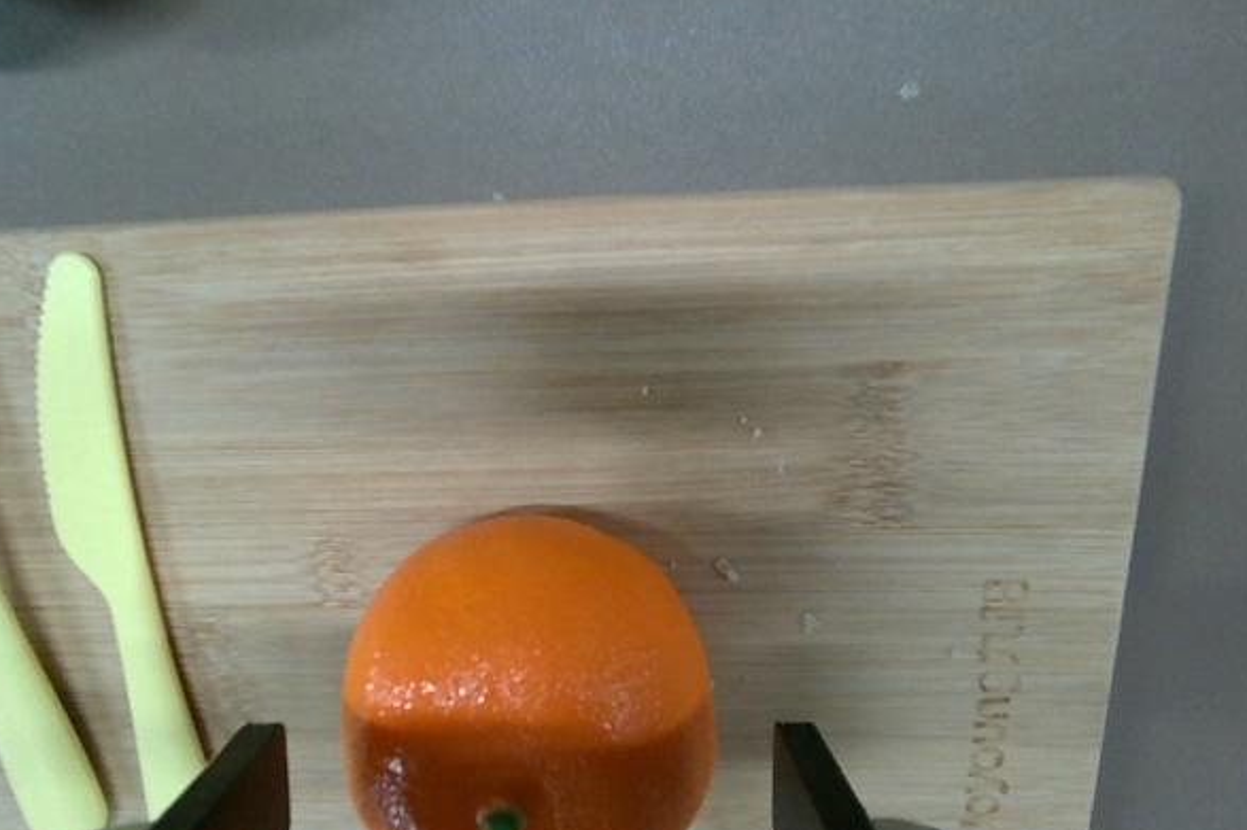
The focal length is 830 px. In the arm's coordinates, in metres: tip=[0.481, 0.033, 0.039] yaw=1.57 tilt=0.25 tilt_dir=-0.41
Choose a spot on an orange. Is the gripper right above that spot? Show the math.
Orange: at (527, 712)
Spot straight below the gripper: (533, 740)
Error right in the picture ≈ 0.003 m
Error up in the picture ≈ 0.020 m
Picture right, in the arm's axes = (cos(yaw), sin(yaw)) = (cos(1.57), sin(1.57)) = (0.001, 1.000)
Picture up, in the arm's axes = (-sin(yaw), cos(yaw)) = (-1.000, 0.001)
Move = error right × picture right + error up × picture up = 0.003 × (0.001, 1.000) + 0.020 × (-1.000, 0.001) = (-0.020, 0.003) m
Goal = tip + move = (0.481, 0.033) + (-0.020, 0.003) = (0.461, 0.036) m
Distance to move = √((-0.020)² + 0.003²) = 0.02022 m
Lined up (within 0.02 m)? 0.02022 ≥ 0.02, so no
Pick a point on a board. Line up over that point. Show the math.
Board: at (859, 408)
Spot straight below the gripper: (533, 740)
Error right in the picture ≈ 0.067 m
Error up in the picture ≈ 0.059 m
Picture right, in the arm's axes = (cos(yaw), sin(yaw)) = (cos(1.57), sin(1.57)) = (0.001, 1.000)
Picture up, in the arm's axes = (-sin(yaw), cos(yaw)) = (-1.000, 0.001)
Move = error right × picture right + error up × picture up = 0.067 × (0.001, 1.000) + 0.059 × (-1.000, 0.001) = (-0.059, 0.067) m
Goal = tip + move = (0.481, 0.033) + (-0.059, 0.067) = (0.422, 0.100) m
Distance to move = √((-0.059)² + 0.067²) = 0.089 m
Lined up before moving (within 0.02 m)? 0.089 ≥ 0.02, so no
